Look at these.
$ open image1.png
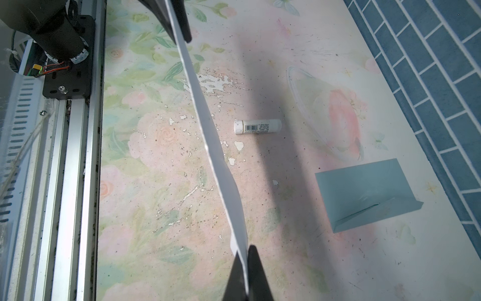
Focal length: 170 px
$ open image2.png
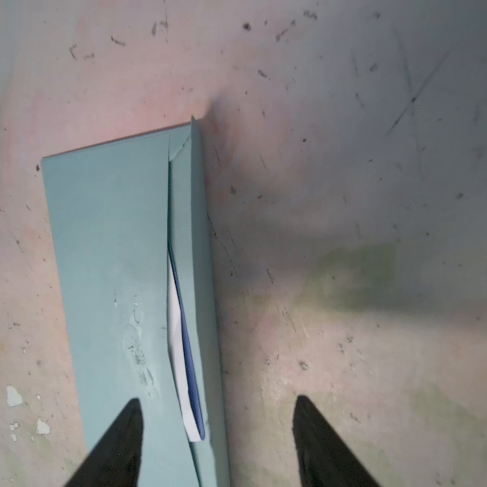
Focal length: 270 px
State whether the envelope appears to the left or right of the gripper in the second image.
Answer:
left
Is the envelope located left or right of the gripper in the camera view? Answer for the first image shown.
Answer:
right
